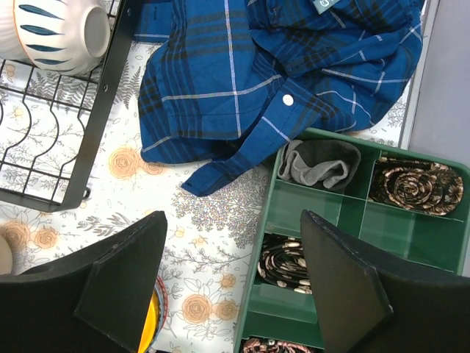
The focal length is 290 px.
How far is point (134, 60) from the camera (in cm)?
39.0
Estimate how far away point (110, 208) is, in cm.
38.4
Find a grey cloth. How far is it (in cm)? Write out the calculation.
Pixel: (319, 163)
Opposite edges: (283, 155), (356, 169)
Size in pixels = √((356 − 283)² + (169 − 155)²) = 74 px
Actual size ≈ 8.2 cm
Distance = focal length × actual size ÷ size in pixels = 290 × 8.2 ÷ 74 = 32.1 cm
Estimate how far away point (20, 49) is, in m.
0.299
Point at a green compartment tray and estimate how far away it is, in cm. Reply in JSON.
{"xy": [275, 312], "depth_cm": 39.2}
